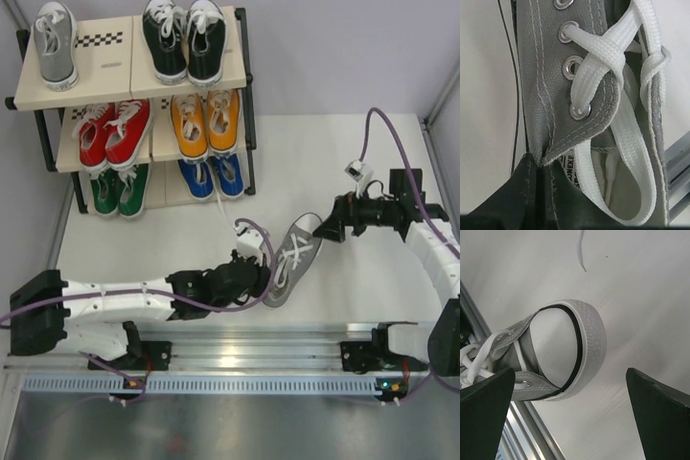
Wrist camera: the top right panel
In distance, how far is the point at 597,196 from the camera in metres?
0.126

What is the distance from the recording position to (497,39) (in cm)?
28.5

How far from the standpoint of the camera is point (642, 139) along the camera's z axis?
12.9 cm

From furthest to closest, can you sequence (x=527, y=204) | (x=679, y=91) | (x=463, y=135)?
(x=679, y=91), (x=463, y=135), (x=527, y=204)

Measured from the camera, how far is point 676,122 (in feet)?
1.159

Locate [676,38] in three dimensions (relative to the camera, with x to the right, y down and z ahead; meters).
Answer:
(0.117, -0.089, 0.377)

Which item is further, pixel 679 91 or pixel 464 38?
pixel 679 91

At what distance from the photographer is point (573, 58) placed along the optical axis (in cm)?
11.8

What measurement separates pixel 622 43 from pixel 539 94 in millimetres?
36

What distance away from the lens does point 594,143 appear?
0.441 ft

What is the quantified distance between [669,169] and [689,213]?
4.9cm

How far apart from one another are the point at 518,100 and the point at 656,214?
0.177 m

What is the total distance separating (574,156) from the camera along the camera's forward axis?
124mm

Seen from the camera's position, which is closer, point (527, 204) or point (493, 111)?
point (527, 204)

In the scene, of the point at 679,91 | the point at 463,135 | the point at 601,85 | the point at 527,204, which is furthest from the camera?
the point at 679,91

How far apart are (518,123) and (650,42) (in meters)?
0.177

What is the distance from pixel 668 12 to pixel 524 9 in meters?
0.291

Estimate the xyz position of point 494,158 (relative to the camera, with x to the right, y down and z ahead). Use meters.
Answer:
(-0.070, 0.038, 0.262)

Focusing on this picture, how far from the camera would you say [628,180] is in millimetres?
135

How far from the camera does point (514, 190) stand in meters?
0.096

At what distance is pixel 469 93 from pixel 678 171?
0.778 ft

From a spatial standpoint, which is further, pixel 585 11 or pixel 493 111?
pixel 493 111

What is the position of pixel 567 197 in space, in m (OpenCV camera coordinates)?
(-0.002, 0.025, 0.091)
